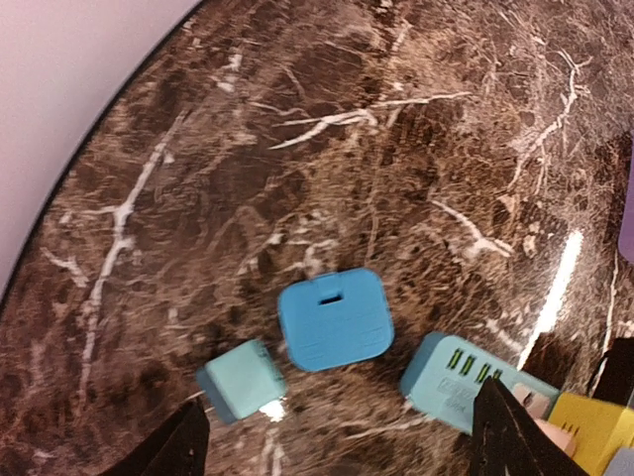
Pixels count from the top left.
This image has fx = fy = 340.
> Is a rightward sweep from the image centre the one that risks meeting the teal power strip?
Yes.
> Once the picture is given a quarter turn to the left, is the teal power strip positioned lower or higher than the small teal block at (x=241, y=381)?
Higher.
